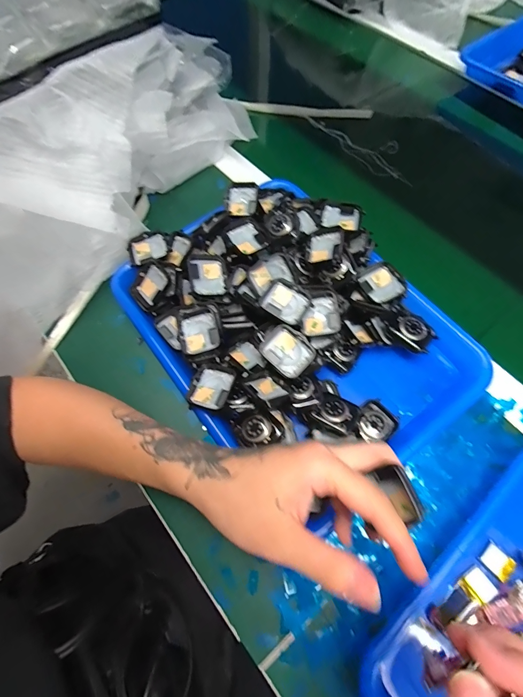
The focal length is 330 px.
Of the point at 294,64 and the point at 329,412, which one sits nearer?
the point at 329,412

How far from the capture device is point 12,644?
0.263 meters

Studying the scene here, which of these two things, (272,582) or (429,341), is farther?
(429,341)

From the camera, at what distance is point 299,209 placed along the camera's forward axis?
362mm

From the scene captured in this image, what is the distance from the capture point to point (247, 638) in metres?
0.259

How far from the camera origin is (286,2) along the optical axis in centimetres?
70.2

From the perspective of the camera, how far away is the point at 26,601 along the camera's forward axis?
311mm

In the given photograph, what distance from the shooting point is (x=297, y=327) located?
30.5 cm

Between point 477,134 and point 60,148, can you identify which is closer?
point 60,148

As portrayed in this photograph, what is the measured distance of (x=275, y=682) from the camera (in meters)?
0.248

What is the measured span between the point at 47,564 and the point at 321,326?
0.402m

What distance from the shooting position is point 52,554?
1.287ft

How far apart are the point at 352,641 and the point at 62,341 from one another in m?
0.384

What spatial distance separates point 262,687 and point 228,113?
67.7 centimetres

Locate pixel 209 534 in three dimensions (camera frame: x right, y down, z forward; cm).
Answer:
(-4.4, 15.8, 28.3)

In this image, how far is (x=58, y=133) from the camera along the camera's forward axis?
0.304 metres

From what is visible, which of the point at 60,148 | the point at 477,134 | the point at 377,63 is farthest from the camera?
the point at 377,63

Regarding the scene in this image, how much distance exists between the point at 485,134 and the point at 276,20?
0.523 meters

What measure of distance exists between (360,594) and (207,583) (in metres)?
0.159

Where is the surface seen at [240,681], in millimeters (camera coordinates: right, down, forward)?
(-22, 352, 352)

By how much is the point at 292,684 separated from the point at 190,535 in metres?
0.128

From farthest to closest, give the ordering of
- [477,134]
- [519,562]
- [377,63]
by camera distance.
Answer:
[377,63], [477,134], [519,562]

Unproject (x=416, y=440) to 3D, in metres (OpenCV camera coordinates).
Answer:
(0.134, 0.079, 0.288)
